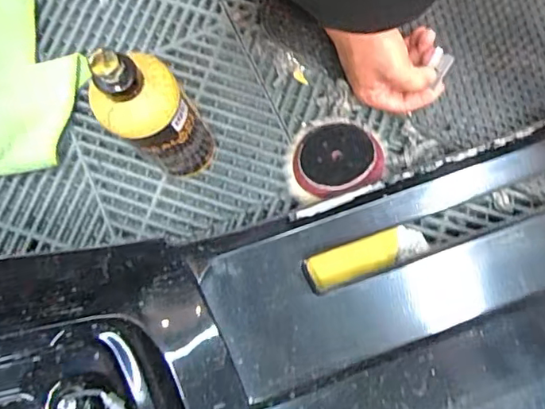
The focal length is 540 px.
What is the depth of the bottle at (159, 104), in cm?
45.5
